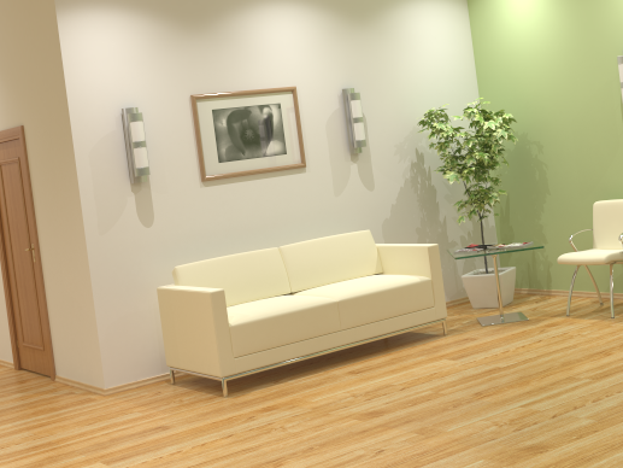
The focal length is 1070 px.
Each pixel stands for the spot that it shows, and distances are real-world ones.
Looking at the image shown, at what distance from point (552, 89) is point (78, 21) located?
4157mm

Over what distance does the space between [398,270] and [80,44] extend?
123 inches

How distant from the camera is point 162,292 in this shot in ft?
26.8

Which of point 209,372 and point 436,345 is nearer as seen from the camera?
point 209,372

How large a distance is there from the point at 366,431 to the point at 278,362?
5.69ft

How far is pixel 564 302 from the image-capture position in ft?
30.9

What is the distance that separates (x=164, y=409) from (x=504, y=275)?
350 centimetres

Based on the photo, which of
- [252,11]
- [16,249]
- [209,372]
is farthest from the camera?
[16,249]

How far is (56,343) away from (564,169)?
4616 millimetres

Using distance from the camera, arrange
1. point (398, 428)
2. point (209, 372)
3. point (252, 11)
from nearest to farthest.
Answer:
point (398, 428) → point (209, 372) → point (252, 11)

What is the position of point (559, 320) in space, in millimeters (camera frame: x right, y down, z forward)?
(2013, 700, 8623)

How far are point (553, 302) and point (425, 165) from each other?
1.71m

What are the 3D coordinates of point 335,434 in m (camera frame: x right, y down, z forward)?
(0.14, 1.14, 6.21)

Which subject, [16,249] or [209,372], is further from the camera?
[16,249]

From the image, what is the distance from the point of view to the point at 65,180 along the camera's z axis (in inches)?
327

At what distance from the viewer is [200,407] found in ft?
24.3

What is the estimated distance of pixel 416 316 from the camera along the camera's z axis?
8.50 meters

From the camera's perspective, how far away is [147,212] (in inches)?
331

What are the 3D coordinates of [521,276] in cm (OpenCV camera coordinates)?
(201, 41, 1019)

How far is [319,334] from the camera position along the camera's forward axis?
8005mm

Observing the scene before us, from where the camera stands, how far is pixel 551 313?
8.99 metres

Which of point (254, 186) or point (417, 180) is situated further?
point (417, 180)

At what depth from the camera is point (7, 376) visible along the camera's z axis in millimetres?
9621
